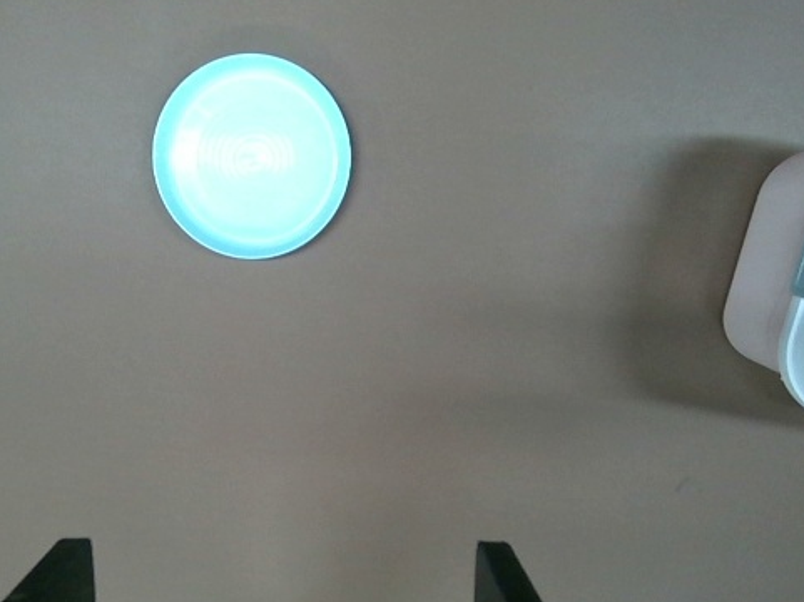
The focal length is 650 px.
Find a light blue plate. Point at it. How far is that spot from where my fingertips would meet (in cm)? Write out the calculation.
Where the fingertips would meet: pixel (283, 578), depth ≈ 16.4 cm
Light blue plate: pixel (249, 142), depth ≈ 60.6 cm
Forward = object depth - fingertip depth = 60.6 - 16.4 = 44.2 cm
Right of the fingertips ≈ -6.0 cm
Down from the fingertips ≈ -24.0 cm
Total distance = √(forward² + right² + down²) = √(44.2² + (-6.0)² + (-24.0)²) = 50.7 cm
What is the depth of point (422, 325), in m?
0.639
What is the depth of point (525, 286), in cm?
62.7
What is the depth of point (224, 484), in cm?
68.0
